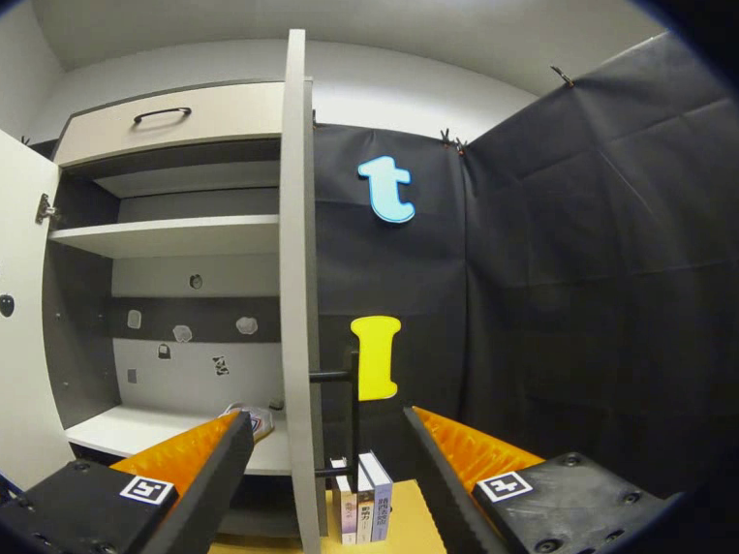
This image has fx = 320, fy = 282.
At what distance from the camera does pixel x=399, y=401 appear?

37.9 inches

Pixel x=399, y=401 and pixel x=101, y=262: distance?

39.4 inches

How far off is pixel x=408, y=152 from whoever took this picture?

44.0 inches

For the log: distance between pixel x=238, y=45 and pixel x=277, y=141?

53.3 inches

What's the depth of pixel x=101, y=262 in this frame?

21.3 inches

In the actual world, pixel x=117, y=411 is how far from pixel x=408, y=152?

53.0 inches

